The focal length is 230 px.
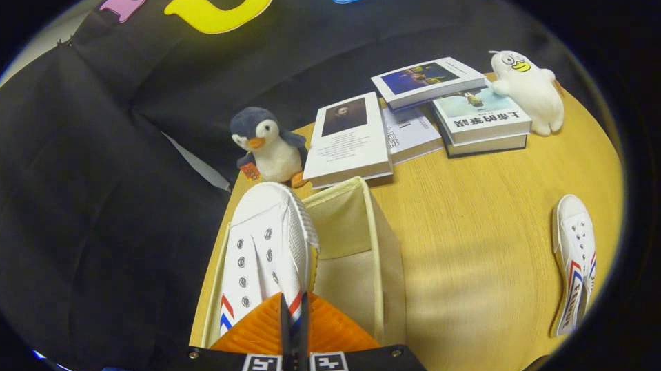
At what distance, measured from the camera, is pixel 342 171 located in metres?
0.392

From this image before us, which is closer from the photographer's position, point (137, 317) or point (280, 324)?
point (280, 324)

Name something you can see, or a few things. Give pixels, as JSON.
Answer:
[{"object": "storage box", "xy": [378, 272]}]

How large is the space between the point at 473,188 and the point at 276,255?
12.88 inches

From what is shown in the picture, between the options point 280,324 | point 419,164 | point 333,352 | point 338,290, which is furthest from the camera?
point 419,164

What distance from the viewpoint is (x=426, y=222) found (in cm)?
32.9

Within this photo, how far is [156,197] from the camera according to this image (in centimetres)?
69.9

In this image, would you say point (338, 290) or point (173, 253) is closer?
point (338, 290)

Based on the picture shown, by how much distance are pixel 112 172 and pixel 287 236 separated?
0.866 meters

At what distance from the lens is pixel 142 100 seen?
0.623 meters

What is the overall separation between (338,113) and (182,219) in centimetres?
76.6

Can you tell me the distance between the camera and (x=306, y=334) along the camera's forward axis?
0.083 metres

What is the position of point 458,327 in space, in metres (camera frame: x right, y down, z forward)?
(0.182, 0.204, 0.205)

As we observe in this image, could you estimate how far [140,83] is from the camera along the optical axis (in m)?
0.560

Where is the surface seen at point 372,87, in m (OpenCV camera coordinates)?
(0.145, -0.362, 0.663)

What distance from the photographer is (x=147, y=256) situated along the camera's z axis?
601 mm

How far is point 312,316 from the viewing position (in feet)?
0.334

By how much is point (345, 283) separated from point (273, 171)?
31.4 cm
